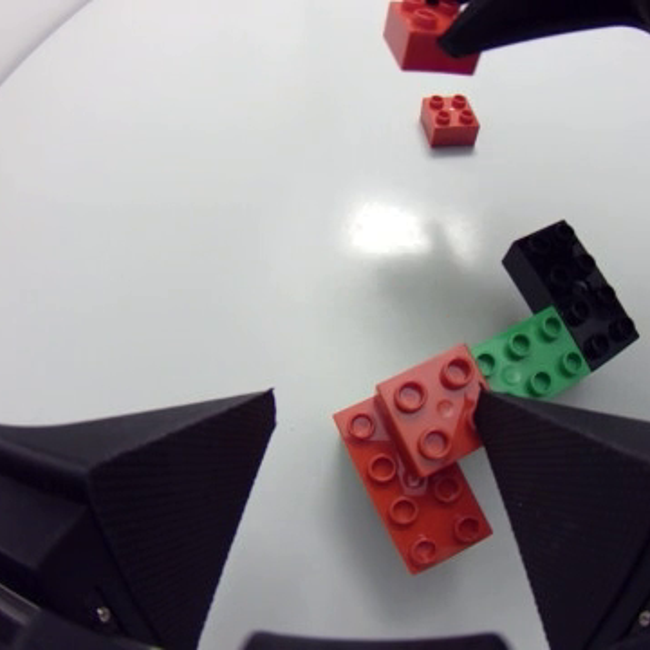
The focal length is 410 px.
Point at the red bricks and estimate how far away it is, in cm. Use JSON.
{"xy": [419, 459], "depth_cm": 11.4}
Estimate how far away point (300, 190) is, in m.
0.240
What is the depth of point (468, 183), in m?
0.245
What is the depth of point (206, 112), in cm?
26.9
